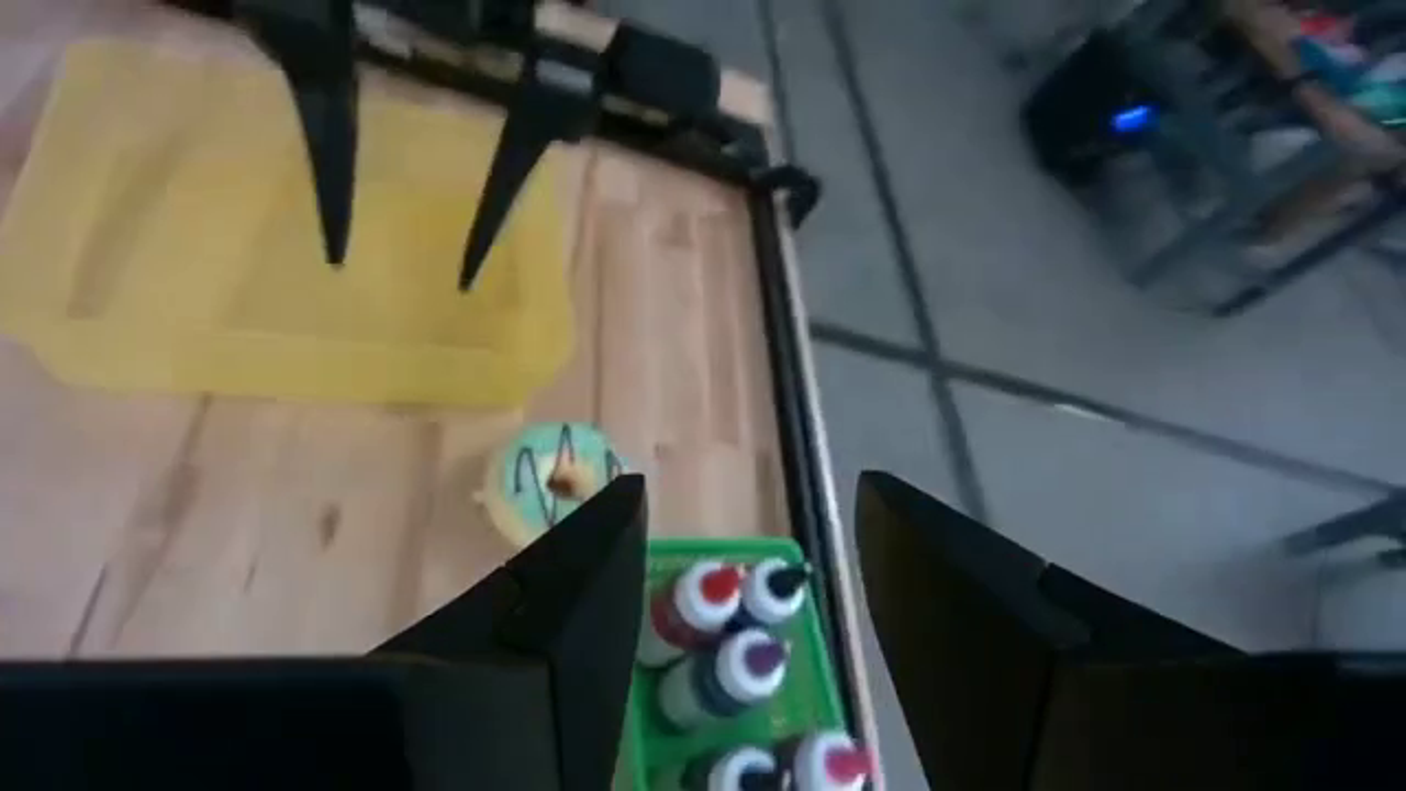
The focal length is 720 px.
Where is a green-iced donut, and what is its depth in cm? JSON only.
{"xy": [559, 462], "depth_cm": 40.3}
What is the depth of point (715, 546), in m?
0.380
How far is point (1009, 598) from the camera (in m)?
0.067
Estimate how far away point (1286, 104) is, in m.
2.633
